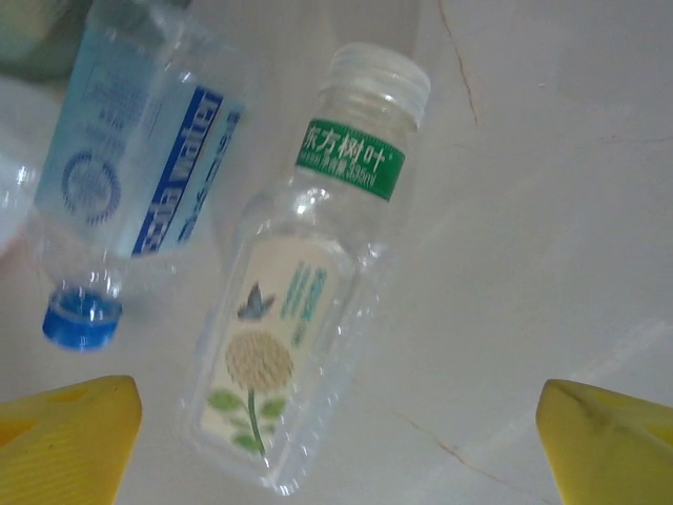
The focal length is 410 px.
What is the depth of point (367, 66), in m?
0.146
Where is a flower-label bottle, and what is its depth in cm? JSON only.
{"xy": [289, 359], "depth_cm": 14.1}
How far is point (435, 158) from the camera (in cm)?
17.4
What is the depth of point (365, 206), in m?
0.145
